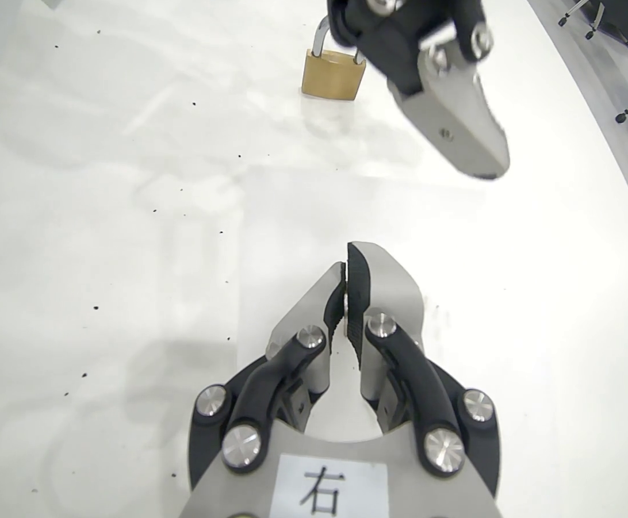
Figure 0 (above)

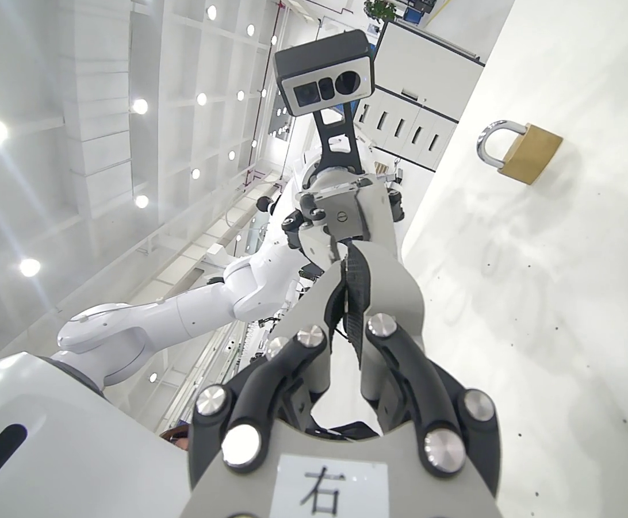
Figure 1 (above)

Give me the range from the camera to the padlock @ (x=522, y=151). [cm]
roughly 21.3 centimetres

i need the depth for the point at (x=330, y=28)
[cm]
roughly 566.8 centimetres

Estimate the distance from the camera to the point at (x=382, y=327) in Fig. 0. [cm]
roughly 8.2 centimetres

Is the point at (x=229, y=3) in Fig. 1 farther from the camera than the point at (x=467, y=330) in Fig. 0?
yes

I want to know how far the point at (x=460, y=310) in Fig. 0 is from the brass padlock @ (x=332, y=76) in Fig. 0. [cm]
roughly 19.7 centimetres

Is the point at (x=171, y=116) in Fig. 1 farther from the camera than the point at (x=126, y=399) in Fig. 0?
yes

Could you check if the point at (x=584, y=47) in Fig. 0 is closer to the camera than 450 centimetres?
yes

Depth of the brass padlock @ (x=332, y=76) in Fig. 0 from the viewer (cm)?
roughly 20.5 centimetres

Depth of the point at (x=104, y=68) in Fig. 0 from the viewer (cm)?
roughly 19.9 centimetres

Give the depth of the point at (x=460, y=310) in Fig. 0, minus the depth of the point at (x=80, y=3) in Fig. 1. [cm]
-242.8 centimetres

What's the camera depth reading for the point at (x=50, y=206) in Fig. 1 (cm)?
roughly 328.1 centimetres

